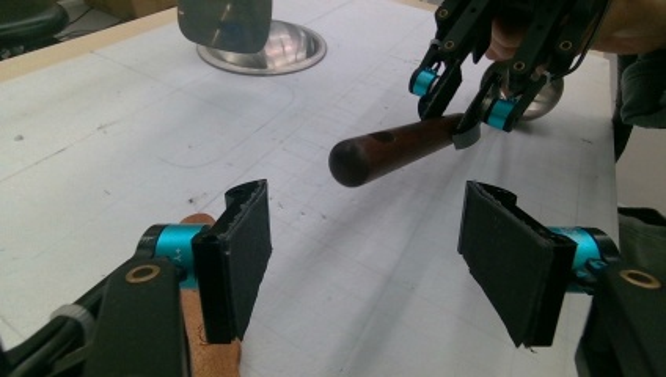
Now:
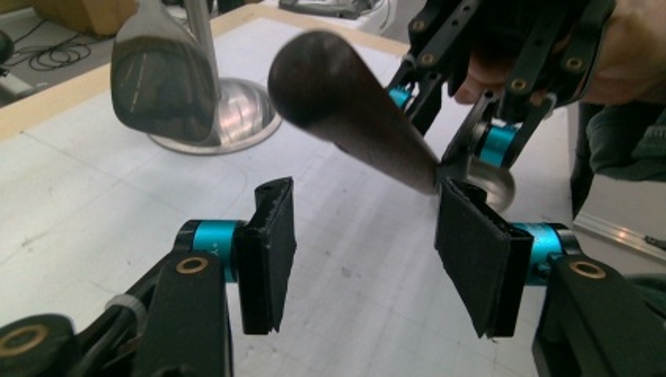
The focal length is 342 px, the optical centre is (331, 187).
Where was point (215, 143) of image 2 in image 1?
[264, 67]
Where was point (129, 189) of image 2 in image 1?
[187, 95]
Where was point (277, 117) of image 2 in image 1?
[322, 51]
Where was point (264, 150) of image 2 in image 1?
[309, 74]
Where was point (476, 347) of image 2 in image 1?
hidden
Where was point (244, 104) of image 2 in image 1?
[286, 41]
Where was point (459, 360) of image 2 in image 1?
hidden
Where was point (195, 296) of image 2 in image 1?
on the gripper
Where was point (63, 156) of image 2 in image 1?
[128, 69]
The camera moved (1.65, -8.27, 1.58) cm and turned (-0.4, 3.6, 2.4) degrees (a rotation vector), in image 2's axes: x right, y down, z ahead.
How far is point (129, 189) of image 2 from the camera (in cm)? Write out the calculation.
Match in image 1: (187, 95)
Lens distortion: small
Without the rotation = (187, 95) rotated by (0.4, -3.6, -2.4) degrees = (157, 96)
Parallax in y = 96 - 189 = -93 px
Pixels from centre = 96 - 187 = -91 px
Depth = (focal length * move down - pixels from centre * move ahead) / parallax = (342 * (-8.27) - (-91) * 1.58) / (-93) = (-2828.34 - (-143.78)) / (-93) = -2684.56 / (-93) = 28.9 cm
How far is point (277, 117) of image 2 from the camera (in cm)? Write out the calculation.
Match in image 1: (322, 51)
Lens distortion: small
Without the rotation = (322, 51) rotated by (0.4, -3.6, -2.4) degrees = (295, 49)
Parallax in y = 49 - 117 = -68 px
Pixels from centre = 49 - 187 = -138 px
Depth = (focal length * move down - pixels from centre * move ahead) / parallax = (342 * (-8.27) - (-138) * 1.58) / (-68) = (-2828.34 - (-218.04)) / (-68) = -2610.3 / (-68) = 38.4 cm
